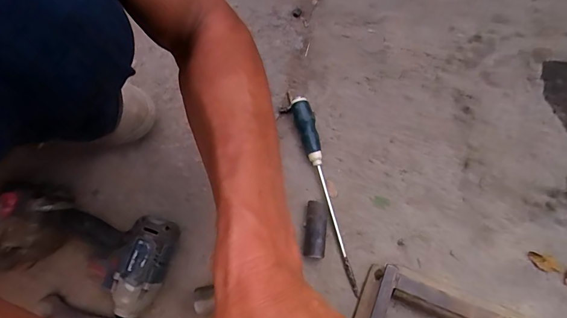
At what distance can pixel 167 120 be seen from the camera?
1.778 ft

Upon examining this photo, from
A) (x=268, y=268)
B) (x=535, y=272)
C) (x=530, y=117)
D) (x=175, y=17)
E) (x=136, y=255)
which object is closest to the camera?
(x=268, y=268)

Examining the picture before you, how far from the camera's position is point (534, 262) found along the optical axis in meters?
0.504

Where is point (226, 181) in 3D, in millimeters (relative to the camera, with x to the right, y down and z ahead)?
(-37, 15, 234)

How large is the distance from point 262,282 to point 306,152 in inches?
13.48

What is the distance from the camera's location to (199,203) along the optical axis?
1.716ft

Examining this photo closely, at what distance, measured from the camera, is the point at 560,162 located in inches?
21.12

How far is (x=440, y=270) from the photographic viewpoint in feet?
1.651

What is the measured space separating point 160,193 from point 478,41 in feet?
1.829

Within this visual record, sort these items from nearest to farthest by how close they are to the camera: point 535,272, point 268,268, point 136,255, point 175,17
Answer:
point 268,268 < point 175,17 < point 136,255 < point 535,272

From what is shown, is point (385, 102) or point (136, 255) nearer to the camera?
point (136, 255)

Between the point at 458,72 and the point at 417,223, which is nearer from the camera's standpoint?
the point at 417,223

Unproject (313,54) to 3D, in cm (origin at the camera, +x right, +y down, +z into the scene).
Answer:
(4.9, -16.7, 57.1)

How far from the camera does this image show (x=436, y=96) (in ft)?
1.816

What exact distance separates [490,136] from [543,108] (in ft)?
0.345

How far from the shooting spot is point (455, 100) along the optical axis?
1.822 feet

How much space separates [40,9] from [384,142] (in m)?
0.461

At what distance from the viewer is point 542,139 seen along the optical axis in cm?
54.7

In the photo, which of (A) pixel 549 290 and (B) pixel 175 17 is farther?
(A) pixel 549 290

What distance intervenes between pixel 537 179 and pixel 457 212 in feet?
0.437

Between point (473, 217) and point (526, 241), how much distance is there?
0.257ft

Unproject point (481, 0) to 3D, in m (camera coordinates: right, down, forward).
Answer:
(0.330, -0.264, 0.596)

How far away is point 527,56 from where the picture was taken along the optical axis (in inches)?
22.65
